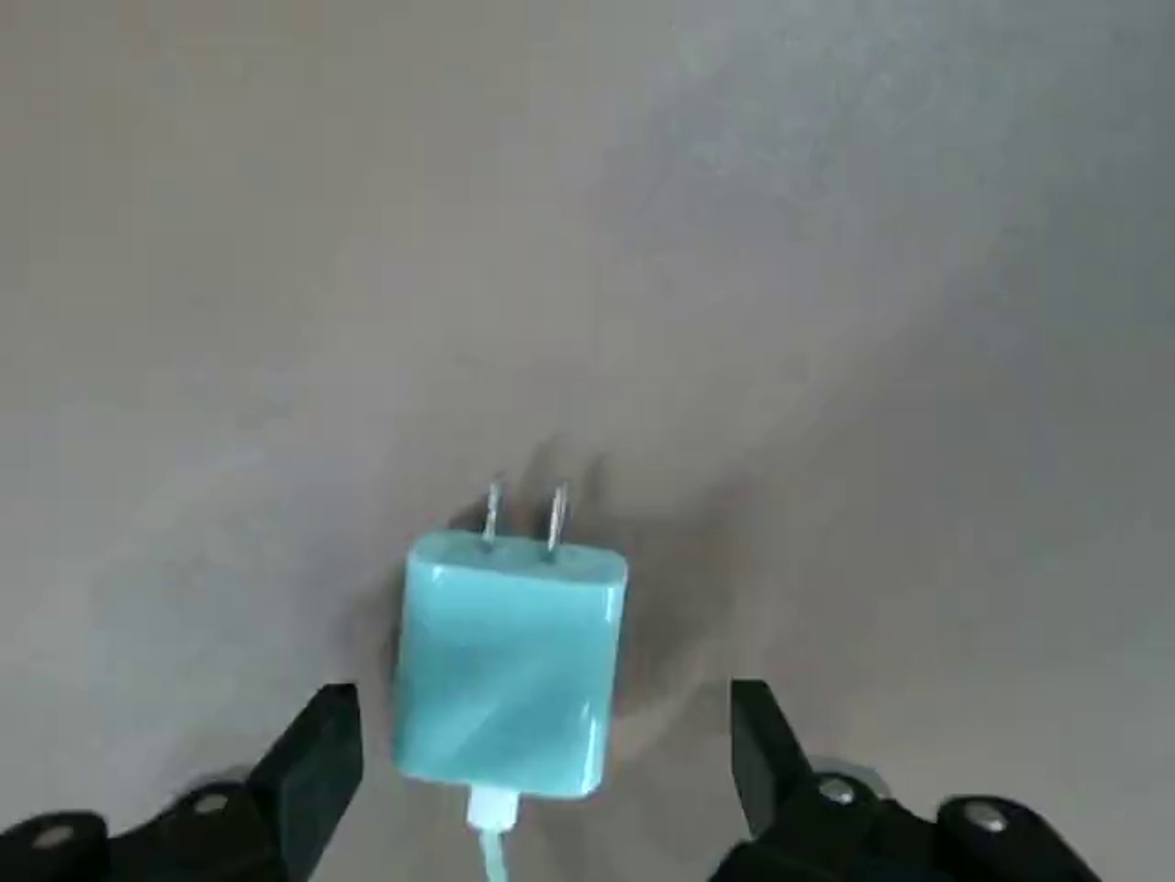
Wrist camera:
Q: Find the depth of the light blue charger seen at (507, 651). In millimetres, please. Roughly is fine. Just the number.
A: 129
